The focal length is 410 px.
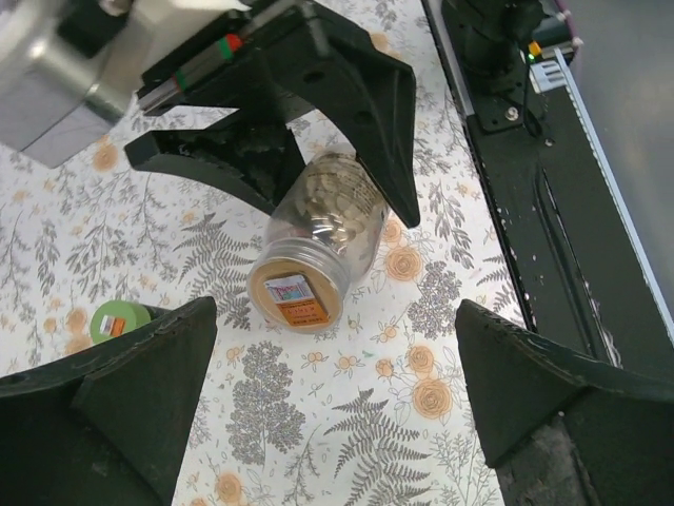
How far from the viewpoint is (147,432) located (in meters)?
0.098

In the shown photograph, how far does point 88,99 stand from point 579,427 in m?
0.127

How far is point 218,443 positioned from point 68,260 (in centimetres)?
31.3

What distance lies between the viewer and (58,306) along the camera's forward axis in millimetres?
526

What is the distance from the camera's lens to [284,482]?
17.04 inches

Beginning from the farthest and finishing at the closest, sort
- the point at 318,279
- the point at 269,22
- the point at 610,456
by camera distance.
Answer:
the point at 318,279
the point at 269,22
the point at 610,456

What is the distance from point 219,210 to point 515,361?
1.543 feet

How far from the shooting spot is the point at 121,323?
0.389 meters

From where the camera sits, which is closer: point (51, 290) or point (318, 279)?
point (318, 279)

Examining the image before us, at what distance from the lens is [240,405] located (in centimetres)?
45.9

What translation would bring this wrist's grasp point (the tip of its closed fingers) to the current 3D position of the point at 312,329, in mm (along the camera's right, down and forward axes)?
(-9, 11, 21)

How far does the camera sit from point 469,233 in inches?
18.19

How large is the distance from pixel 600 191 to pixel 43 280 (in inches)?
27.24

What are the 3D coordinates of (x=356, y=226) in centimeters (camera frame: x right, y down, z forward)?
(0.8, -1.3, 17.2)

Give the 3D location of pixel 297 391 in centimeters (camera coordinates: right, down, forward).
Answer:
(-4.5, 14.9, 45.2)

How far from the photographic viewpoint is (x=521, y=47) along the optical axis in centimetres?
44.8

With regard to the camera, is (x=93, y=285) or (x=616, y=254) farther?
(x=93, y=285)

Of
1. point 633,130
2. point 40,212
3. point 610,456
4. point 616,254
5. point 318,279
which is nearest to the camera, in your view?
point 610,456

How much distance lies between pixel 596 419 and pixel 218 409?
45.6 cm

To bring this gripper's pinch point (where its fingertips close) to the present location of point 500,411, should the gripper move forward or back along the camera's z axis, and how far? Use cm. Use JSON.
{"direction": "back", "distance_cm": 4.1}

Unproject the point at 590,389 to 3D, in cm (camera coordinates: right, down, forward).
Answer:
(4.5, 2.3, 7.2)

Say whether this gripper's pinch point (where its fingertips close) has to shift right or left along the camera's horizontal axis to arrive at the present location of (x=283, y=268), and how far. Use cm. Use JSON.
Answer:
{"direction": "left", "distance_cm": 1.9}

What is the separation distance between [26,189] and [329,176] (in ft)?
1.930

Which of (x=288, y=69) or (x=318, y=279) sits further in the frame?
(x=318, y=279)

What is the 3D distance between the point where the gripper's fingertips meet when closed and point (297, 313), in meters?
0.021

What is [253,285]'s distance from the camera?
16.7cm

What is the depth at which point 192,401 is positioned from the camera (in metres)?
0.127
